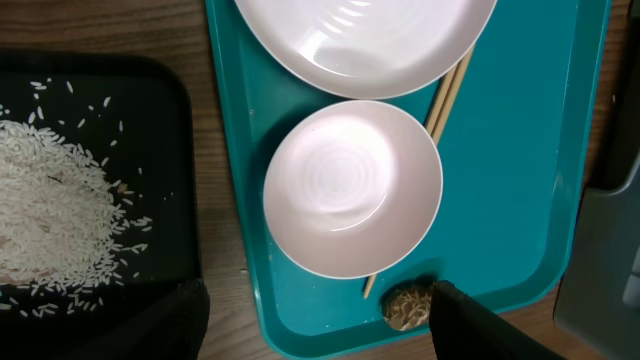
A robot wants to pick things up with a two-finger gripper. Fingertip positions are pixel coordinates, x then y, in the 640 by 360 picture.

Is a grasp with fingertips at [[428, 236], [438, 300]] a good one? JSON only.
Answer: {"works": false, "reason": "misses"}

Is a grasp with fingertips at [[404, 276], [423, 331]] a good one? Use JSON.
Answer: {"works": true}

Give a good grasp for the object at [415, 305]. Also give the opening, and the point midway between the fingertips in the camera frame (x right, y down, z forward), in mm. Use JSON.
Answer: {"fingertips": [[396, 275], [408, 341]], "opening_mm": 70, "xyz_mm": [71, 112, 281]}

